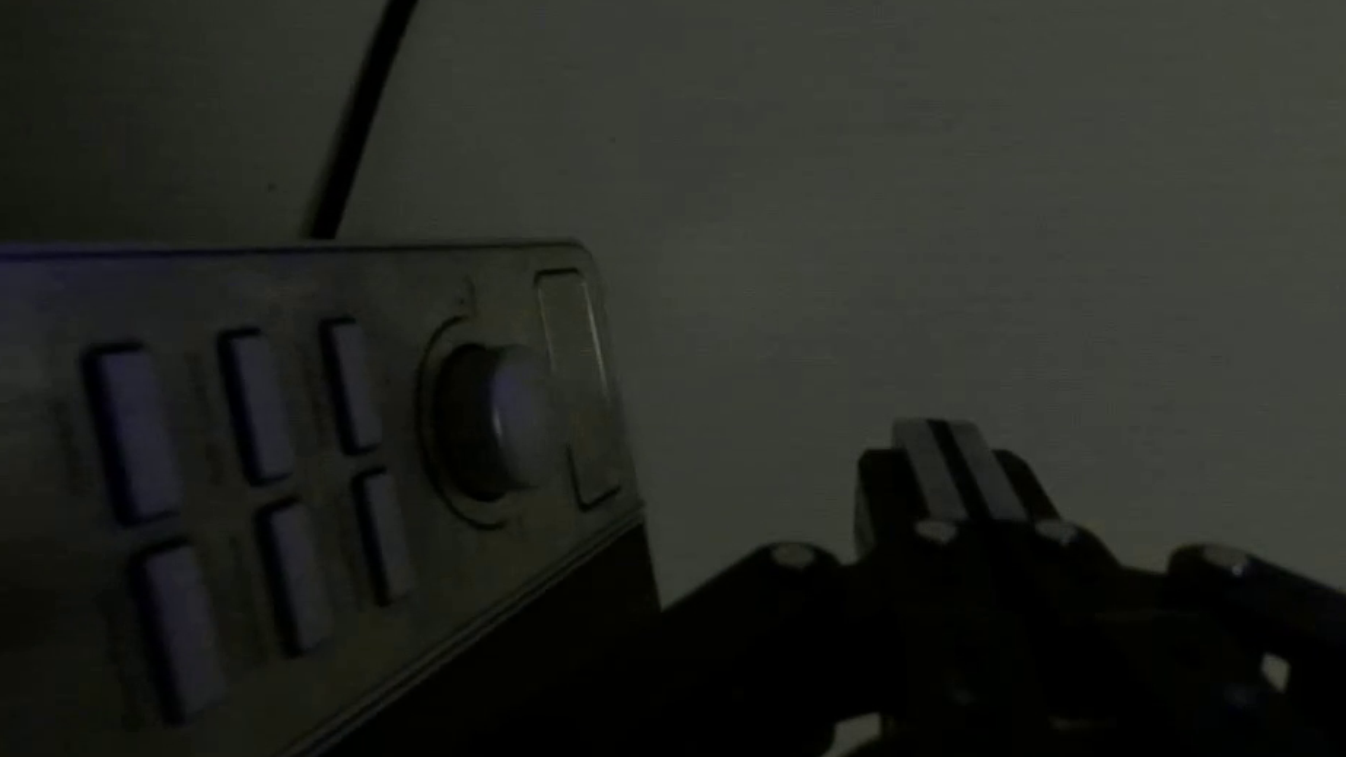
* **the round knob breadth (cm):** 2.6
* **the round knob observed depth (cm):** 20.5
